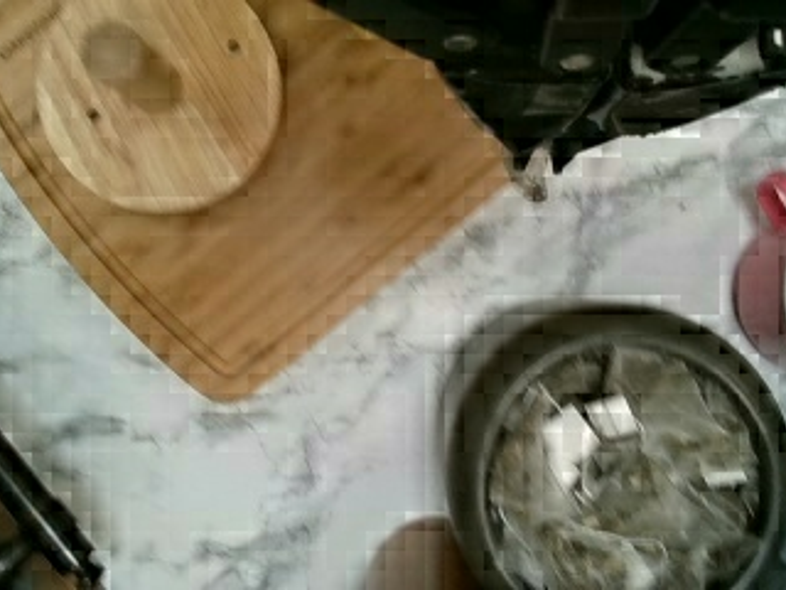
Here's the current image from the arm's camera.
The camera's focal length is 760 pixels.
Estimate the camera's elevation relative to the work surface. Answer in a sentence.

It's 485 millimeters up.

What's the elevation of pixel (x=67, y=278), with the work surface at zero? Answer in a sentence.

Its height is 0 millimeters.

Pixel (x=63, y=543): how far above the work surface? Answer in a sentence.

It's 85 millimeters up.

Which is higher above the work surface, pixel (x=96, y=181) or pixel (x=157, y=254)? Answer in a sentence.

Pixel (x=96, y=181) is higher.

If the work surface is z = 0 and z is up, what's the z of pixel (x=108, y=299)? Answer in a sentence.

It's 18 millimeters up.

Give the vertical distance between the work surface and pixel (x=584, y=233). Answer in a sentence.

Its height is 0 millimeters.

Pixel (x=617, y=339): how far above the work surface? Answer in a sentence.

It's 140 millimeters up.

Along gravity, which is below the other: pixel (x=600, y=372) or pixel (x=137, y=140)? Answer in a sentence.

It's pixel (x=137, y=140).

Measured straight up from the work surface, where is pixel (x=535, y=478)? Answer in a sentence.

Its height is 147 millimeters.

